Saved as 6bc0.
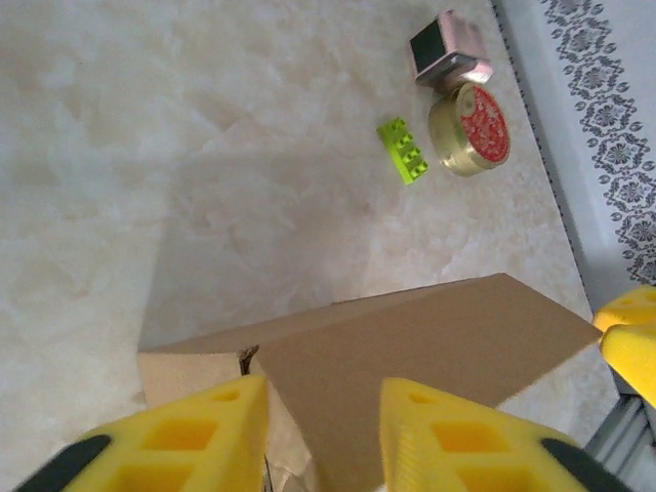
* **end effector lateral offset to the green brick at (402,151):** right by 77 millimeters
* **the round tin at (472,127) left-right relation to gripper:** right
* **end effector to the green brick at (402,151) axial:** 335 millimeters
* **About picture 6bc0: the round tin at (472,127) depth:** 429 millimeters
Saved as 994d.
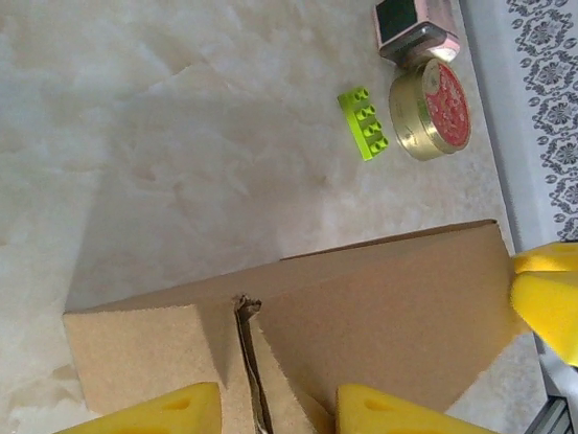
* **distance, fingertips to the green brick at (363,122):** 332 millimeters
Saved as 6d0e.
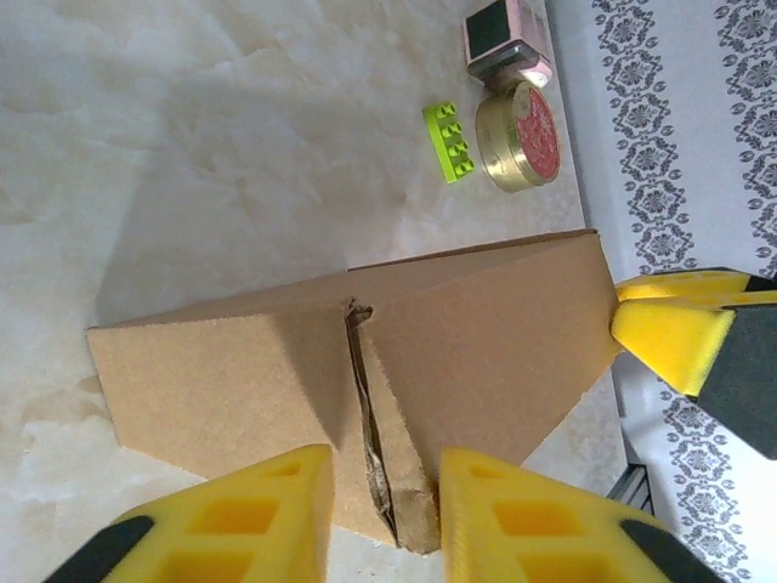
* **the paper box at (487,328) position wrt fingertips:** right by 26 millimeters, up by 11 millimeters, forward by 37 millimeters
